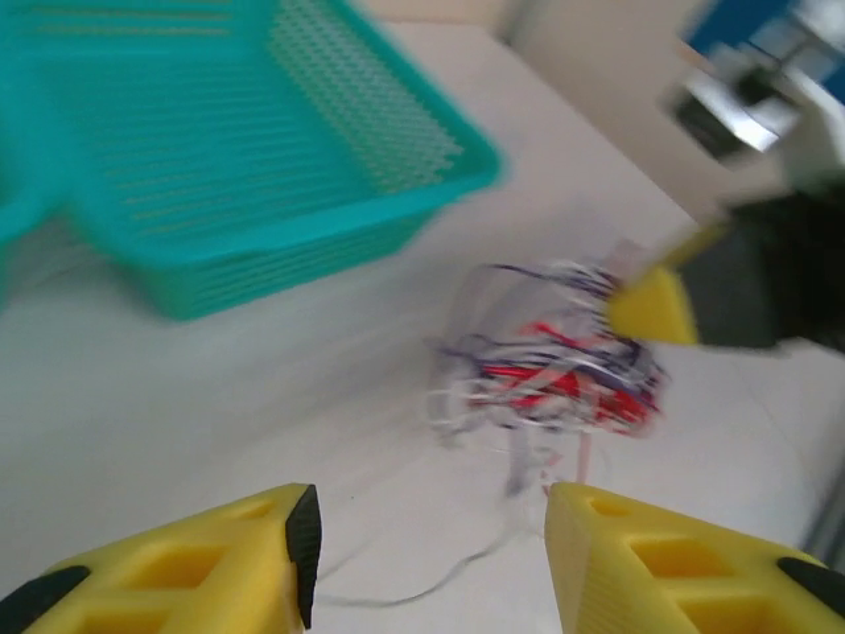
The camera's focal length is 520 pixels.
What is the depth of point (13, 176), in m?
0.219
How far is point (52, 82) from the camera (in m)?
0.387
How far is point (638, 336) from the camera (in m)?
0.231
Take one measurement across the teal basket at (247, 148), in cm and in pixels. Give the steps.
Physical span ≈ 25.8 cm
Edge pixels: (45, 159), (497, 159)
Apparent span = 497 − 45 = 452 px
